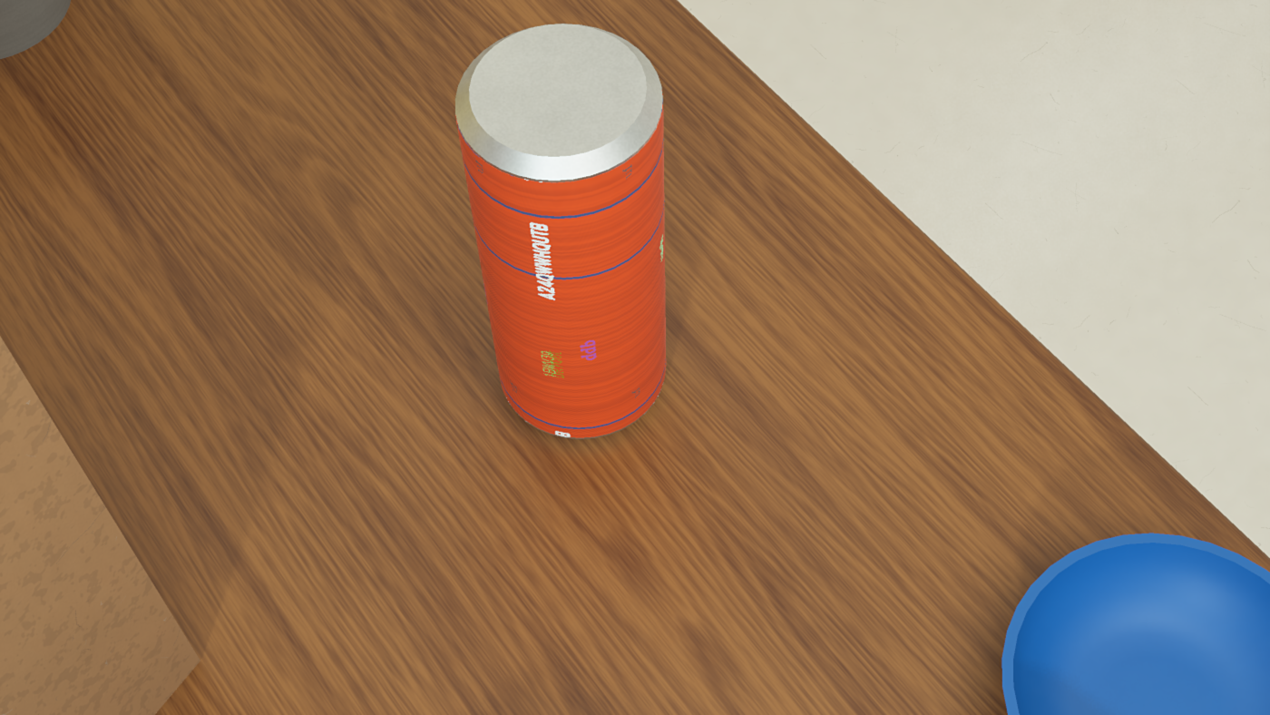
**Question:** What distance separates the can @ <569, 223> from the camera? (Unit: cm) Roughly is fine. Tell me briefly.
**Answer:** I'd say 42 centimetres.

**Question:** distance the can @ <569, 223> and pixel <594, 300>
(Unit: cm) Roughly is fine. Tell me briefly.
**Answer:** It comes to 4 centimetres.

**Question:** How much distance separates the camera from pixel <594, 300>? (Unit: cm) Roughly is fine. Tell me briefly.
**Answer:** Close to 45 centimetres.

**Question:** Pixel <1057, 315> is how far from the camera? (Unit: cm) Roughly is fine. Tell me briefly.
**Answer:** About 162 centimetres from the camera.

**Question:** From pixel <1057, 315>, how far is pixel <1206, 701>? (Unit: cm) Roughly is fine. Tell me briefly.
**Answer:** Estimated: 119 centimetres.

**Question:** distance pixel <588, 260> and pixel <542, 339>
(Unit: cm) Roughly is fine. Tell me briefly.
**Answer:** About 4 centimetres.

